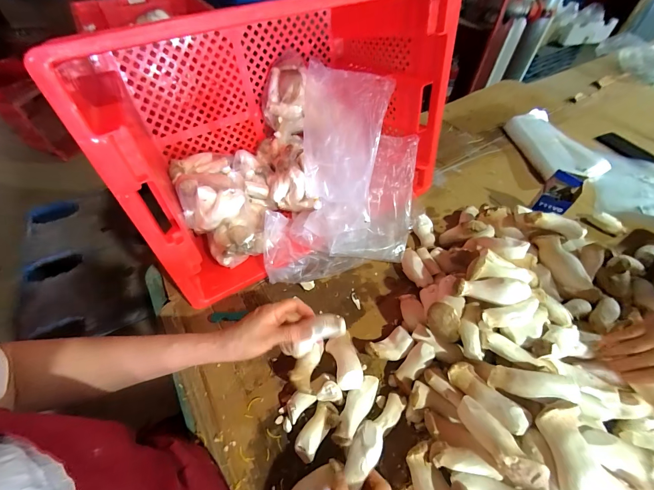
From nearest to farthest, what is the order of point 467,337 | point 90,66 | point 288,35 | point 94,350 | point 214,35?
point 94,350
point 467,337
point 90,66
point 214,35
point 288,35

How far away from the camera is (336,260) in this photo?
641mm

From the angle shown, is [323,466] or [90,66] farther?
[90,66]

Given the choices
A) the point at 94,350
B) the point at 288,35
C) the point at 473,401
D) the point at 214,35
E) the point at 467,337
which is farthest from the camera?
the point at 288,35

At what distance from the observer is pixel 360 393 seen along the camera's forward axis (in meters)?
0.45

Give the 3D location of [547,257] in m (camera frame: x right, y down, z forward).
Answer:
(0.405, 0.023, 0.535)

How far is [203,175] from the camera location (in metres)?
0.60

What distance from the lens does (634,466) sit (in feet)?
1.08

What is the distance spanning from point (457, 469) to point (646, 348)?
0.32m

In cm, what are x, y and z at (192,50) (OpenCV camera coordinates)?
(-27.5, -39.7, 59.4)

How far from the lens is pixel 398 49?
627 mm

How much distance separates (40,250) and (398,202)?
78.87 inches

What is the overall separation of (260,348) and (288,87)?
0.58 metres

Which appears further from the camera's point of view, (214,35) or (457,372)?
(214,35)

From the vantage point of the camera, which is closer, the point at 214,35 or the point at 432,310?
the point at 432,310

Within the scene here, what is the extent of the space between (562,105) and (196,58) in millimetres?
1252

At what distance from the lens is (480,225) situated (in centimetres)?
57.1

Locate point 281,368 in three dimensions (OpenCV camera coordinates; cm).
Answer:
(-7.8, 21.4, 50.3)

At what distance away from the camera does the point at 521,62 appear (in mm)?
1883

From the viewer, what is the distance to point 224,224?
602 mm

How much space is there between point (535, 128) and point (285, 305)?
3.264 ft

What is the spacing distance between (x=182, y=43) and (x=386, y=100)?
1.388 ft

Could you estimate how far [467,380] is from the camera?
413 millimetres
